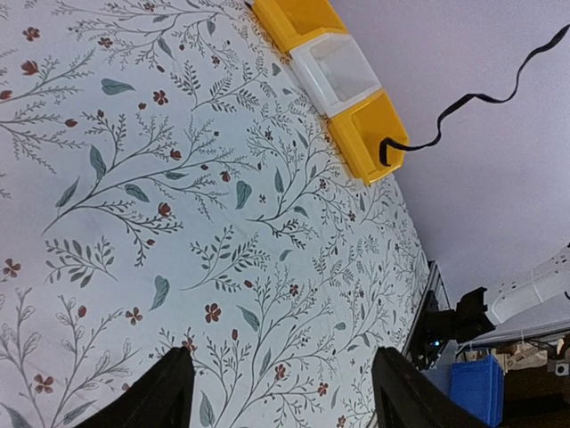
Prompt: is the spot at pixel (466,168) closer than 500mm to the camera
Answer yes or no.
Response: No

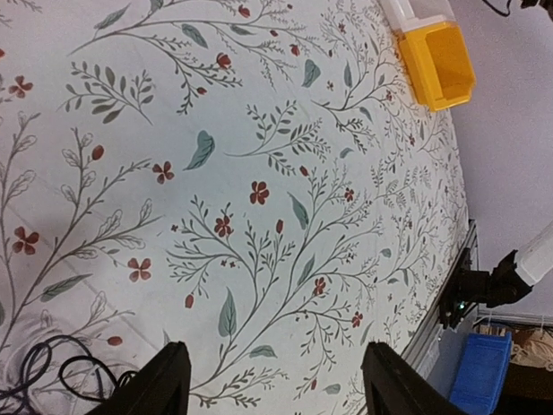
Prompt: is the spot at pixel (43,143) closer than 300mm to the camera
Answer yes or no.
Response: Yes

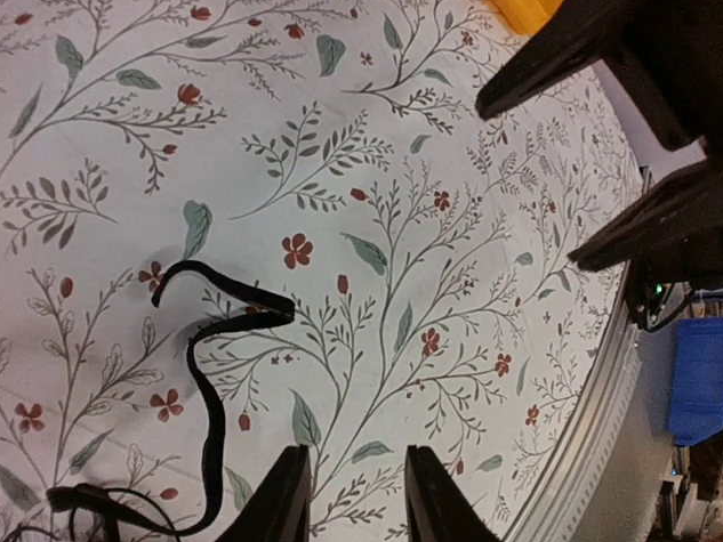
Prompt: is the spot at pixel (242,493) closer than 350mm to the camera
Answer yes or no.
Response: Yes

